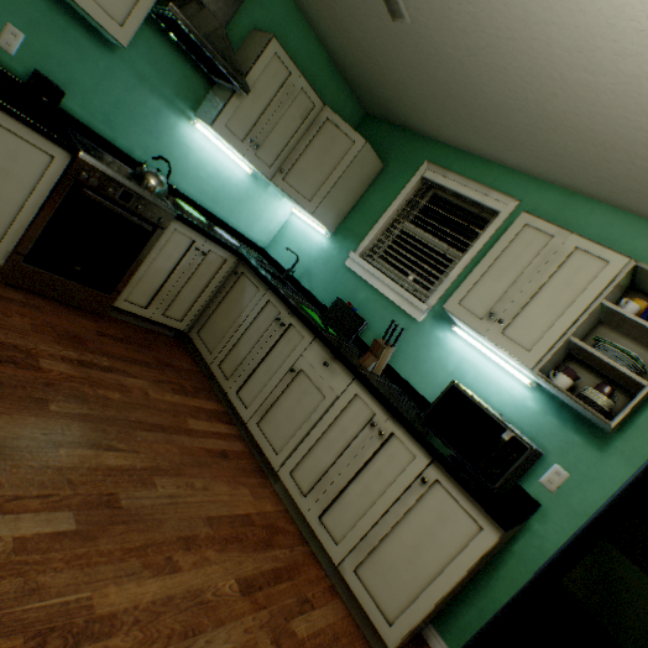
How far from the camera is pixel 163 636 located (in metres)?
1.24

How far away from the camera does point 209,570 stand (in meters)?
1.56

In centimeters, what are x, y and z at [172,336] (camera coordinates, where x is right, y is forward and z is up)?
(-122, 321, -11)

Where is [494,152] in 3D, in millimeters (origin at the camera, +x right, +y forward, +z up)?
(1144, 2664, 1148)

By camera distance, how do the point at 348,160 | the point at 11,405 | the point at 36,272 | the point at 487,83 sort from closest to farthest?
the point at 11,405
the point at 487,83
the point at 36,272
the point at 348,160

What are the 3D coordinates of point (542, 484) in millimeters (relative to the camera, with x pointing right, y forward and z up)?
(1133, 2014, -831)

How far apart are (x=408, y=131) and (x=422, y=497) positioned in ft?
9.29

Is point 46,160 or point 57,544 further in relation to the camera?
point 46,160

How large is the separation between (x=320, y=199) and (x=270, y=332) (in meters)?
1.19

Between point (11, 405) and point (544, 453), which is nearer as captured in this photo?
point (11, 405)

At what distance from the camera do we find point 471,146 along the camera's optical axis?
9.20ft

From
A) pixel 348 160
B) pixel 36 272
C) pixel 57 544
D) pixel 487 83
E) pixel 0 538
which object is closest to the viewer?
pixel 0 538

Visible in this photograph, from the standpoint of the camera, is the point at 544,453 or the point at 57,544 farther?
the point at 544,453

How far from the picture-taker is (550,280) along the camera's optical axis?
2.03m

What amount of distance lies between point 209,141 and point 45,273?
149 centimetres

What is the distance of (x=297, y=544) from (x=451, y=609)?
0.90 meters

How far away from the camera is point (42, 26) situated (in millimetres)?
2201

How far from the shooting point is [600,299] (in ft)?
6.18

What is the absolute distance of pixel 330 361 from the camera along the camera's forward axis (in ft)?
7.62

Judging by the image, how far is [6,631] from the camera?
1009 millimetres

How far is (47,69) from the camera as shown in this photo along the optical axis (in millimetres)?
2305

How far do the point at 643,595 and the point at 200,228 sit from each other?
12.8 metres

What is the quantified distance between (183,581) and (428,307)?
2.04 m
